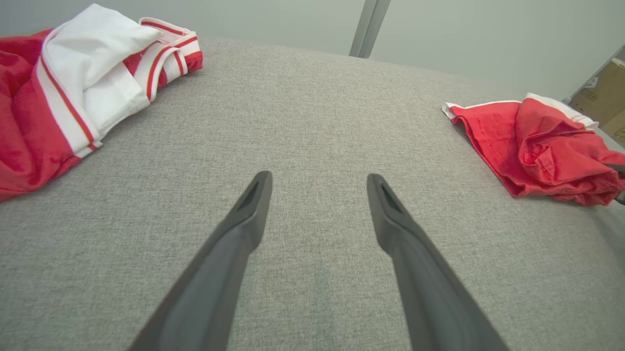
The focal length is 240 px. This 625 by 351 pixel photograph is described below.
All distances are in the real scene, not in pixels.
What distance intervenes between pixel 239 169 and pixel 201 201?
0.04 metres

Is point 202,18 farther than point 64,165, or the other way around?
point 202,18

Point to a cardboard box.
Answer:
(606, 98)

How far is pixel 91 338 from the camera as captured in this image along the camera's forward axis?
0.10 metres

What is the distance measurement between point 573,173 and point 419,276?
270mm

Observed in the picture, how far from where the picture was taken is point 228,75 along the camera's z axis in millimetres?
252

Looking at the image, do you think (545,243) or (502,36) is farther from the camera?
(502,36)

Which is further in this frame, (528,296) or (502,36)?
(502,36)

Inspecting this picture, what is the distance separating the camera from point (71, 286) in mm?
114

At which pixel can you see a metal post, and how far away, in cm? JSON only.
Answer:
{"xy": [369, 24], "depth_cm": 59.9}

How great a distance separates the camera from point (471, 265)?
0.17 metres

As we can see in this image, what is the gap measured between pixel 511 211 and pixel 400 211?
197 mm

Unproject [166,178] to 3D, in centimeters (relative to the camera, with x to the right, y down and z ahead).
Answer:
(-9.9, 0.8, 16.1)

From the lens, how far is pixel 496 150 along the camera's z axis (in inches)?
9.92

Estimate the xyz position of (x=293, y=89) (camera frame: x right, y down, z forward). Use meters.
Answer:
(-0.019, -0.086, 0.259)

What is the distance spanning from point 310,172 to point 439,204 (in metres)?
0.11

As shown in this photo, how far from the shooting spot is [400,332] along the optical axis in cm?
13.8

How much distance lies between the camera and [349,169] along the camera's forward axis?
0.662 ft

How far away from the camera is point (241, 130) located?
0.20 meters
